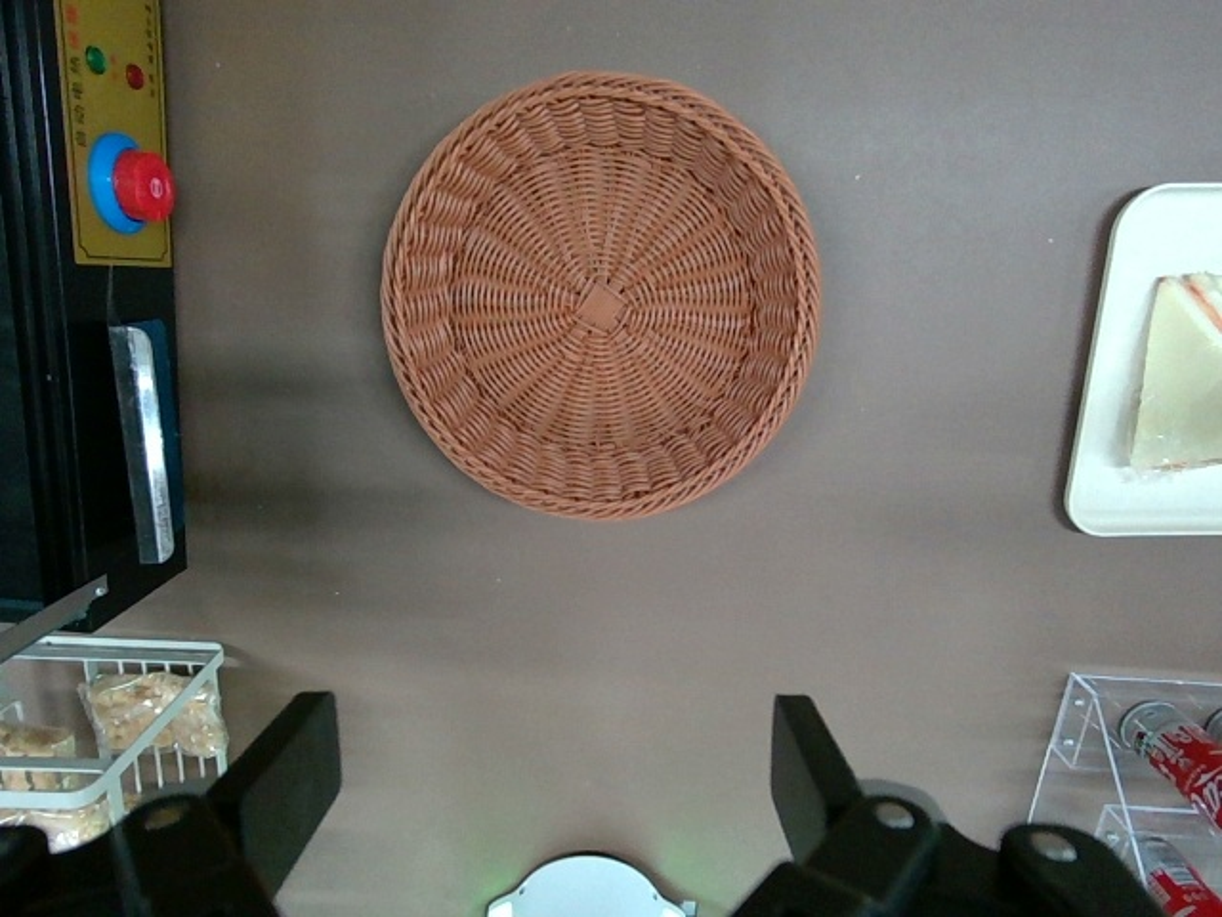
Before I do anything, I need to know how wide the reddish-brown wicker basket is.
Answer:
290 millimetres
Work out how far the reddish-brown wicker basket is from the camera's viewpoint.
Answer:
527 millimetres
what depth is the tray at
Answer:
579 millimetres
